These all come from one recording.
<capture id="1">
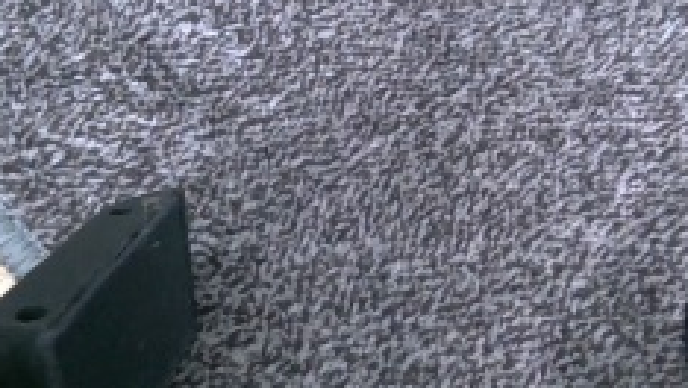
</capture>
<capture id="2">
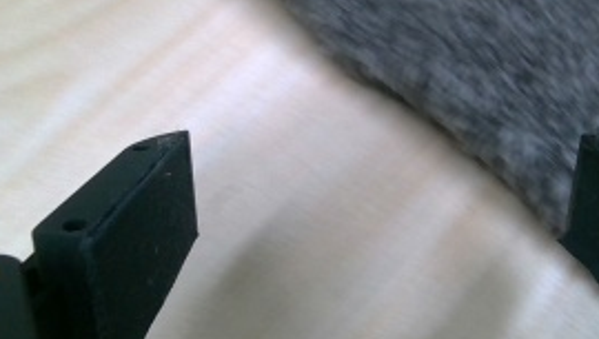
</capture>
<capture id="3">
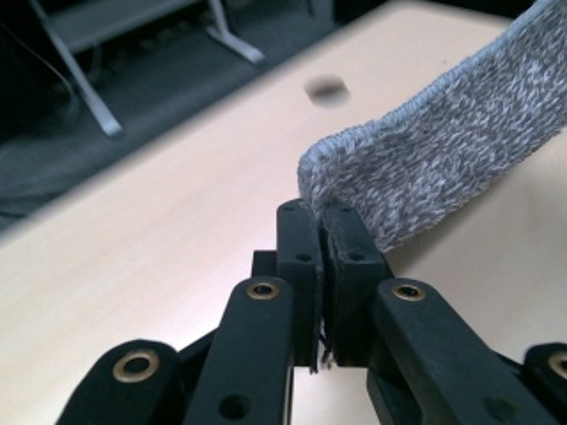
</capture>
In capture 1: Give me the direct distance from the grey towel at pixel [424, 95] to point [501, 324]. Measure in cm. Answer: About 4.6 cm apart.
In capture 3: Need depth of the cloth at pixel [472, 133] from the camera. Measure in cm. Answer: Roughly 13.4 cm.
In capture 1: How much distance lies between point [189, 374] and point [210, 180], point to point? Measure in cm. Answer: Approximately 3.6 cm.
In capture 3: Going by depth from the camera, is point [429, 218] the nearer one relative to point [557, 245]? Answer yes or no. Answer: yes
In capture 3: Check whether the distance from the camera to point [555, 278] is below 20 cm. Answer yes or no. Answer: no
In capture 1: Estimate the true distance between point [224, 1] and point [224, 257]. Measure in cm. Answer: My estimate is 5.6 cm.
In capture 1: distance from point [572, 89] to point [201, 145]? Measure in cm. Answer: Roughly 7.3 cm.
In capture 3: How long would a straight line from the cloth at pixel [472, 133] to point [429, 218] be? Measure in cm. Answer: Approximately 3.3 cm.
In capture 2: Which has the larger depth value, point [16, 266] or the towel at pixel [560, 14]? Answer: The towel at pixel [560, 14] sits farther back.
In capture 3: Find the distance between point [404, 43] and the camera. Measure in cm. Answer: Around 52.3 cm.
